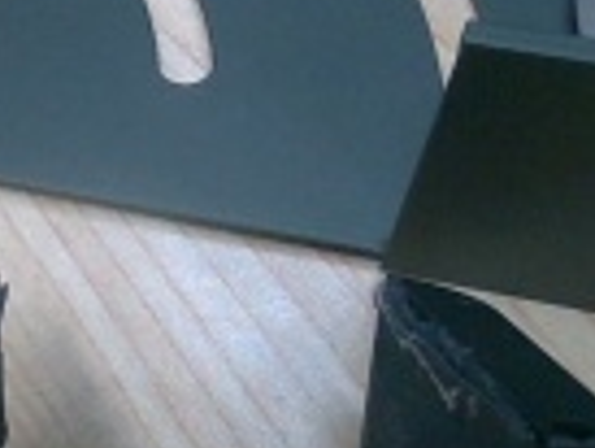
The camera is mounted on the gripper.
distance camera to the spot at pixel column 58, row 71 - 138 millimetres
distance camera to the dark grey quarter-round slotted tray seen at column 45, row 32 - 142 millimetres
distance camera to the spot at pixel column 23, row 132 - 131 millimetres
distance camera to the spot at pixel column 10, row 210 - 125 millimetres
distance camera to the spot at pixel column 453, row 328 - 86 millimetres
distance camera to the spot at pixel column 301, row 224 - 127 millimetres
